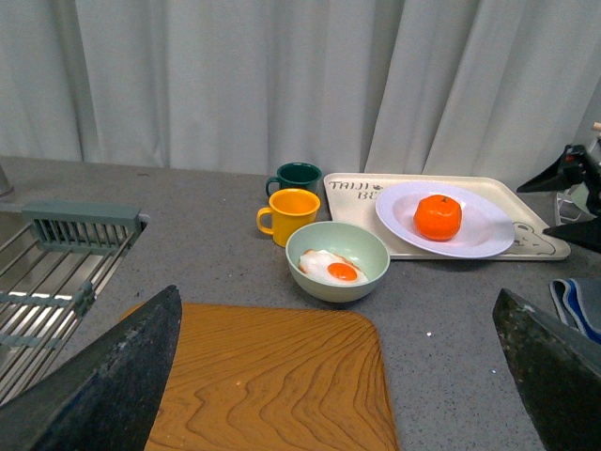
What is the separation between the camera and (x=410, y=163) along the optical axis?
29.85 inches

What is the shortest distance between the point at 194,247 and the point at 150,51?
38.4cm

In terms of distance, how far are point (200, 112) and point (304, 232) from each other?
14.14 inches

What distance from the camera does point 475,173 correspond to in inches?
30.23

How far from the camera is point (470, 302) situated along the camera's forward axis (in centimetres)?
49.6

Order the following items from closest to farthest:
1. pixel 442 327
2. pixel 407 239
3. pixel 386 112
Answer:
pixel 442 327
pixel 407 239
pixel 386 112

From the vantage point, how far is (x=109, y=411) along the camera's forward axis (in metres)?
0.068

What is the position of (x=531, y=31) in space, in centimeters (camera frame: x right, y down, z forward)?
(38.4, -33.1, 61.6)

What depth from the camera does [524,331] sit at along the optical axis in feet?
0.284

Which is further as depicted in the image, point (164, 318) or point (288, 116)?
point (288, 116)

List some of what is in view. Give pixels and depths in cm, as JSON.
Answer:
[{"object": "wooden board", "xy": [272, 376], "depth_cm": 37.2}]

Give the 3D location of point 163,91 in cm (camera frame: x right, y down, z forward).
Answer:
(-25.9, -26.6, 71.0)

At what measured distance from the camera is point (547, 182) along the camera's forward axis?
1.700 ft

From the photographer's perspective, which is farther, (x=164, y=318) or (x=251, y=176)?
(x=251, y=176)

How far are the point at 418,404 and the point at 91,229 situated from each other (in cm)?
58.2

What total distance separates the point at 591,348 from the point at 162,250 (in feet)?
1.803

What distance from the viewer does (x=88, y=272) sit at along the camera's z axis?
0.612 m

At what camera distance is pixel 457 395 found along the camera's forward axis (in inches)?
14.79
